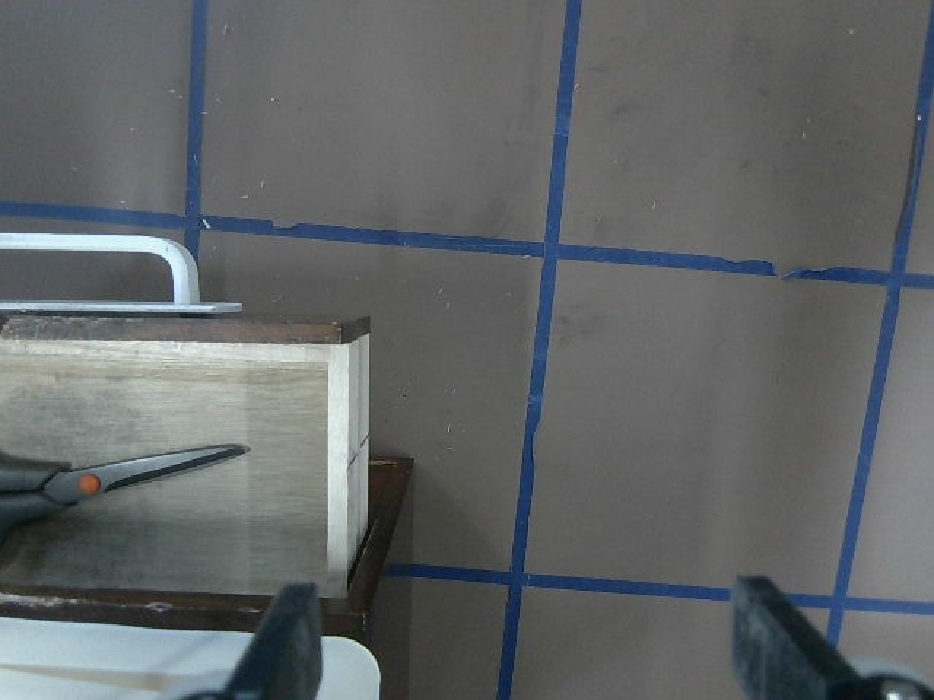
1. What's the approach-axis offset to the scissors near <37, 489> from the fingertips? (in metres) A rough figure will do.
0.17 m
2. With respect to the gripper, is the scissors near <37, 489> located on the left or on the right?
Left
